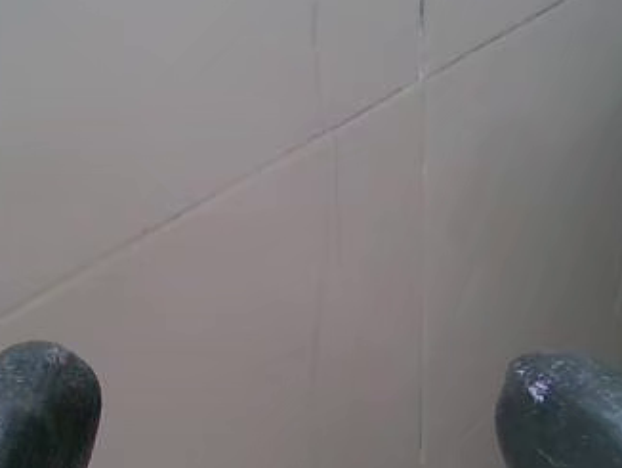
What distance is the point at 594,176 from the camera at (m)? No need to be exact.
0.44 meters

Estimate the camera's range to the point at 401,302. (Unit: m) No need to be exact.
0.36 meters

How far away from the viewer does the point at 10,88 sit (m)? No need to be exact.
0.20 meters

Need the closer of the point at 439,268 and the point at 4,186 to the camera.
The point at 4,186

